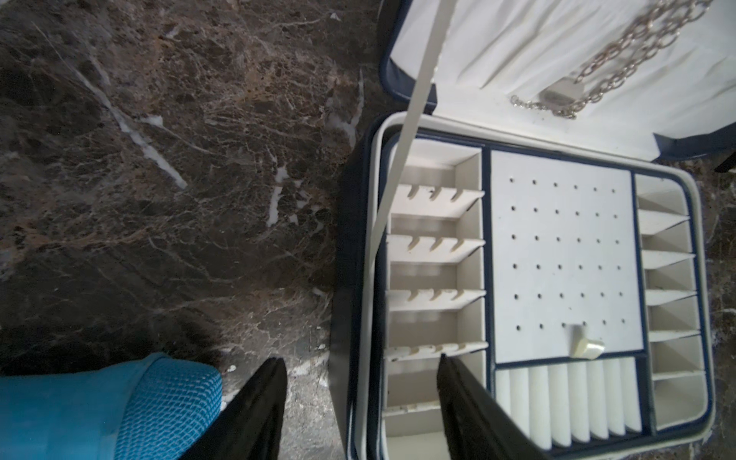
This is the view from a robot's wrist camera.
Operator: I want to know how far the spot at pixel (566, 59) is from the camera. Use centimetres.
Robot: About 12.9 centimetres.
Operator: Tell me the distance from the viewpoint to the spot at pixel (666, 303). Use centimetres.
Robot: It's about 16.2 centimetres away.
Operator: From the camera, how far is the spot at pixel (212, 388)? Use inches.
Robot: Estimated at 5.1 inches.
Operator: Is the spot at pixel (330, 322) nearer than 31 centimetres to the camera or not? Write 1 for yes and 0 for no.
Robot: 1
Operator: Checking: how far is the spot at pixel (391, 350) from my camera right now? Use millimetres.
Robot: Maybe 110 millimetres.
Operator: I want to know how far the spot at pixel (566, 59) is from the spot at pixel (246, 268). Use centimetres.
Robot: Roughly 20.7 centimetres.
